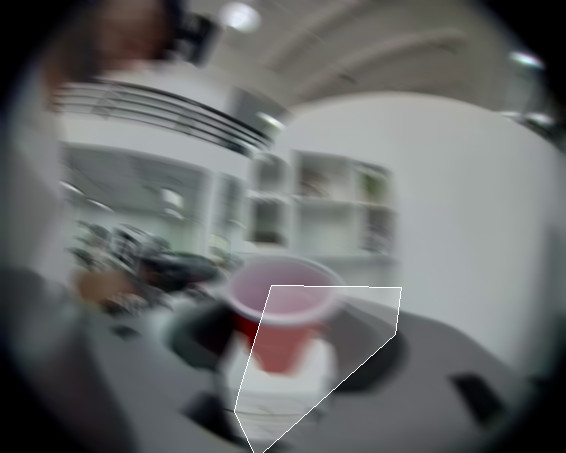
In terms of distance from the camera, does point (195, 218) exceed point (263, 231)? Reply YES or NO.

YES.

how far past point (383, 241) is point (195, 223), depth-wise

Around 3.00 m.

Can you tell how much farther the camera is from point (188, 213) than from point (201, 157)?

Around 2.06 m.

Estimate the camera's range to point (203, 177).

Around 2.45 m.

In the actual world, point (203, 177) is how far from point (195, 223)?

Around 1.95 m.

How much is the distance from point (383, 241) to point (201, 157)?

Around 2.45 m.

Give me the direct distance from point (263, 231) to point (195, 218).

Around 4.05 m.

